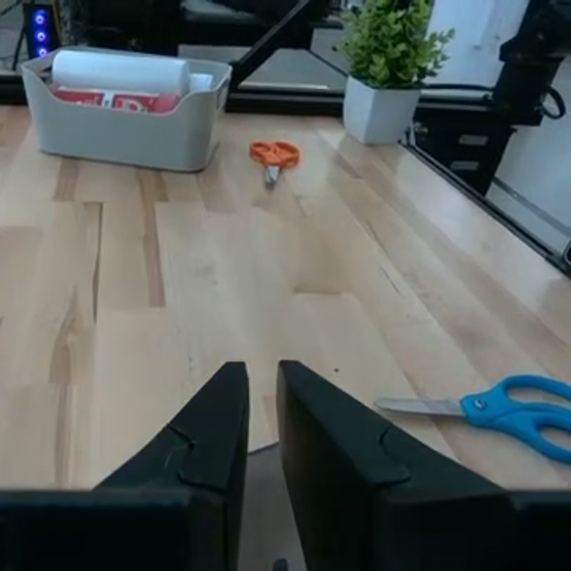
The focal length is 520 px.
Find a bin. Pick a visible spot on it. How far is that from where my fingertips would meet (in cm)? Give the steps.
Where the fingertips would meet: at (264, 380), depth ≈ 11.0 cm
Bin: at (127, 135), depth ≈ 50.0 cm
Ahead = object depth - fingertip depth = 50.0 - 11.0 = 39.0 cm
Right of the fingertips ≈ -9.7 cm
Down from the fingertips ≈ -17.0 cm
Distance = √(ahead² + right² + down²) = √(39.0² + (-9.7)² + (-17.0)²) = 43.6 cm
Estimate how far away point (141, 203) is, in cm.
45.1
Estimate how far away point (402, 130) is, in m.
0.630
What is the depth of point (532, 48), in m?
0.739
